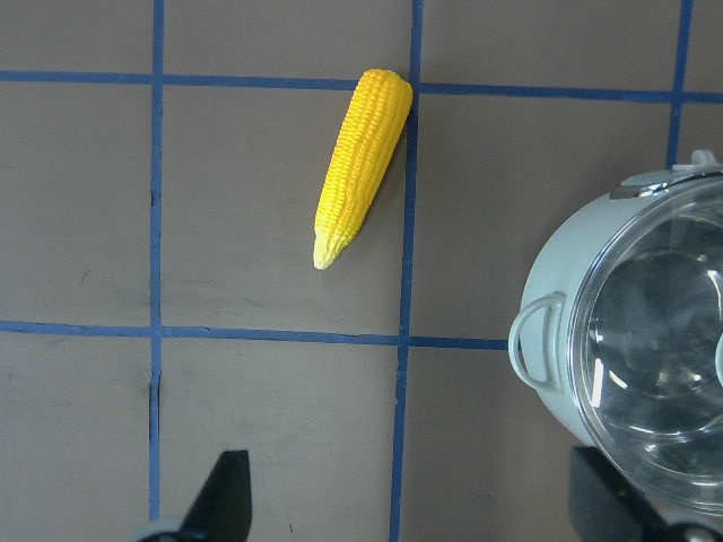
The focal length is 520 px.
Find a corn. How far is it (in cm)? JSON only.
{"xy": [375, 119], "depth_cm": 44.1}
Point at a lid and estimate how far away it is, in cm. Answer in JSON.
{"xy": [646, 330], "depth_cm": 43.4}
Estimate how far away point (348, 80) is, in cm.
48.5
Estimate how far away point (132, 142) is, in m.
0.491
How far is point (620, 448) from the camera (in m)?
0.377
